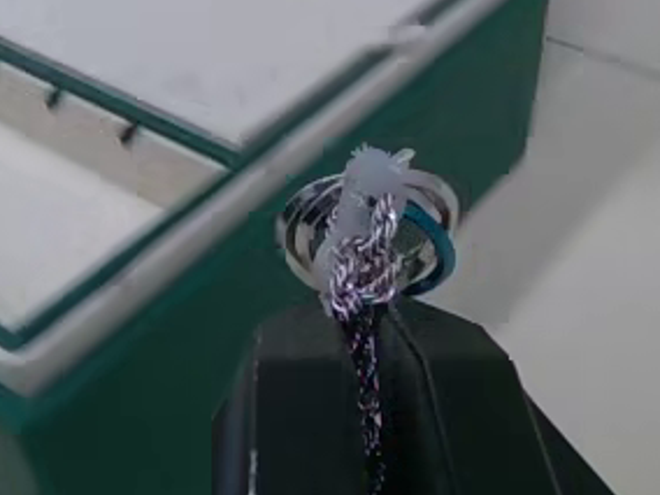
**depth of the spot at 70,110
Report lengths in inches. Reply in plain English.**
Seen from the camera, the spot at 70,110 lies at a depth of 7.6 inches.

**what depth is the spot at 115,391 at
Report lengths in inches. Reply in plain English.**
From the viewpoint of this photo, the spot at 115,391 is 5.7 inches away.

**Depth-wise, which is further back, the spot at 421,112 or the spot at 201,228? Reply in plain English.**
Of the spot at 421,112 and the spot at 201,228, the more distant from the viewpoint is the spot at 421,112.

